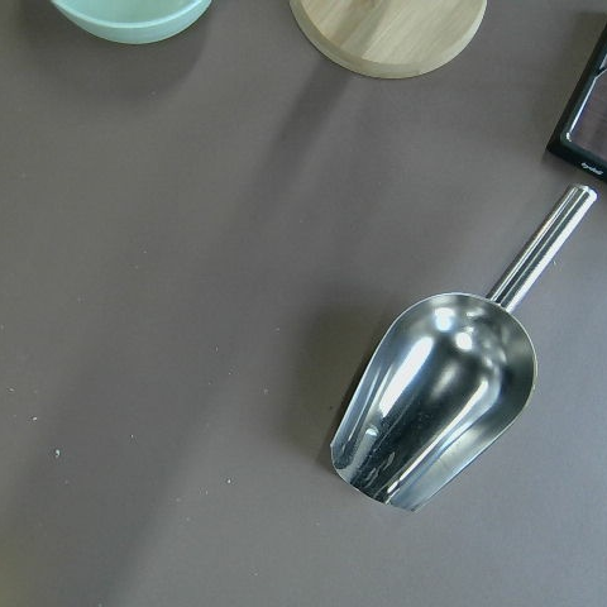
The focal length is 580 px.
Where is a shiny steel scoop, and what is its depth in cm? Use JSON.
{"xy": [436, 398], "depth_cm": 38.4}
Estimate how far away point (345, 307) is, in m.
0.41
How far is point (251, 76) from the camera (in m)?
0.42
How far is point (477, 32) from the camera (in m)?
0.44
